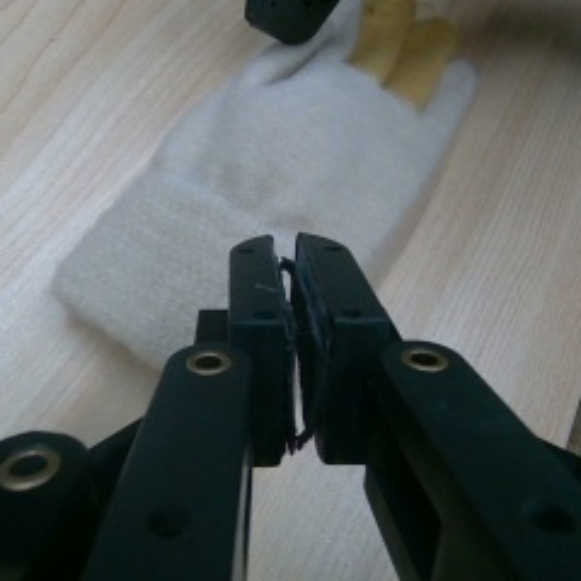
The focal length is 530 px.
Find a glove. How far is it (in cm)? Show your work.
Location: (303, 151)
Edge pixels: (193, 113), (373, 263)
Span in pixels = √((373 − 193)² + (263 − 113)²) = 234 px
Real span ≈ 8.1 cm
Distance from the camera = focal length × real span / span in pixels = 530 × 8.1 / 234 = 18.3 cm
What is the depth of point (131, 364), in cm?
15.9
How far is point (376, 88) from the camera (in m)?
0.210
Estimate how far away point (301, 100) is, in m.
0.181
